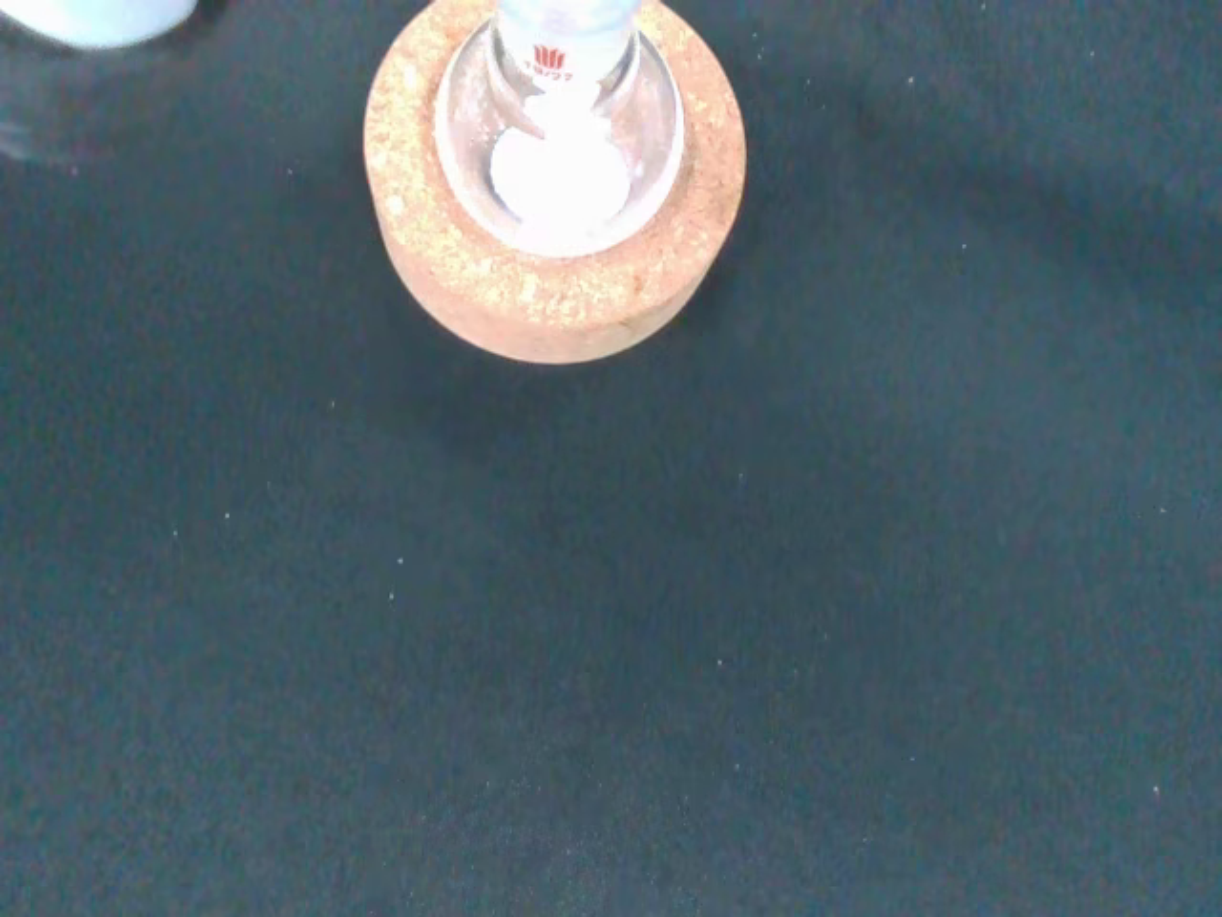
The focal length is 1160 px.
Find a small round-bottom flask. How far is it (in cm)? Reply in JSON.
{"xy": [558, 128], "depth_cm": 21.2}
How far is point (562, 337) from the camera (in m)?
0.24
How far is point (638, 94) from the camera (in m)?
0.22
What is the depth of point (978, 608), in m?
0.26
